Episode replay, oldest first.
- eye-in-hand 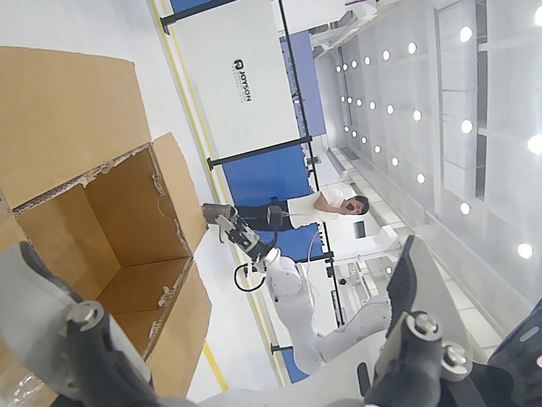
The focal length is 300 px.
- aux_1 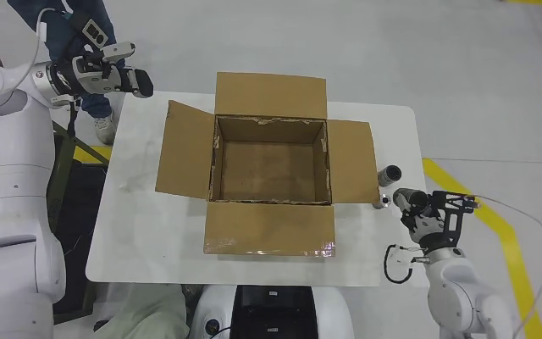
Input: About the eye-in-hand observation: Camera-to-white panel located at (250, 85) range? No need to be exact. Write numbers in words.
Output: Two hundred eighty-six centimetres
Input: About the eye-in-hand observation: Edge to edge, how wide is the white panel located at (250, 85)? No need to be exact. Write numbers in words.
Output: Ninety-two centimetres
